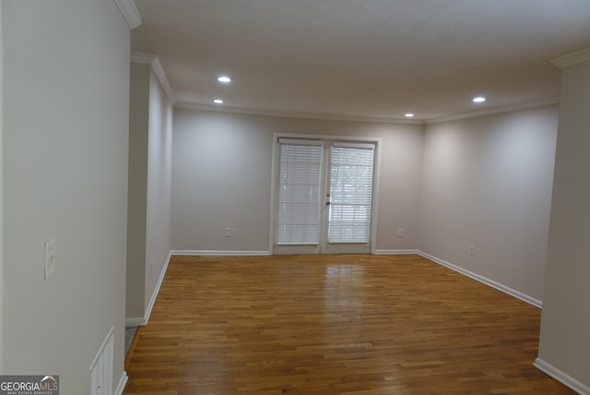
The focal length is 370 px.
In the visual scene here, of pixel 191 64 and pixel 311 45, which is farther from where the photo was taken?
pixel 191 64

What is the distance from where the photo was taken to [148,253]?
354 cm

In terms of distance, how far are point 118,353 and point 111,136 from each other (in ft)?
4.42

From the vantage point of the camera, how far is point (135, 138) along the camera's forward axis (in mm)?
3252

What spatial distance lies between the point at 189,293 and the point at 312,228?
110 inches

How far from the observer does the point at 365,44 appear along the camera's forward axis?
8.85 feet

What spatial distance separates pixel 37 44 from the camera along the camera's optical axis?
1.08m

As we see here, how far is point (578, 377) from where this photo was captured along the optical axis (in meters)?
2.63

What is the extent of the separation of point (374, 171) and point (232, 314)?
3.92m

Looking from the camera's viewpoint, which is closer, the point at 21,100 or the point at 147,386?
the point at 21,100

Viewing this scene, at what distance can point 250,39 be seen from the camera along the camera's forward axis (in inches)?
106

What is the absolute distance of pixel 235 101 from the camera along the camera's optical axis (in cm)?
539

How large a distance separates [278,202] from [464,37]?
14.0 ft

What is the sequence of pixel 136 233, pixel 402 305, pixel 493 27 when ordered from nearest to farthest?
1. pixel 493 27
2. pixel 136 233
3. pixel 402 305

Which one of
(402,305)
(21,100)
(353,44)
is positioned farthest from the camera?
(402,305)

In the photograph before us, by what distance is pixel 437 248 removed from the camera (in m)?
6.29

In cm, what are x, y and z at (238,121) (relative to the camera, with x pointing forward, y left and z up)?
(605, 92, 123)

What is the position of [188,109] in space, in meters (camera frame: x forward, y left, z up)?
(5.84, 1.66, 1.38)

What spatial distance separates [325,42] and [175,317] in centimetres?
281

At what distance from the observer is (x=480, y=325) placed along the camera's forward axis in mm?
3727

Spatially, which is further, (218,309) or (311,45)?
(218,309)

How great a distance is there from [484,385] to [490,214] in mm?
3015

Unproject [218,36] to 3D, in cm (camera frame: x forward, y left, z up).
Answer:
(266, 55, 114)
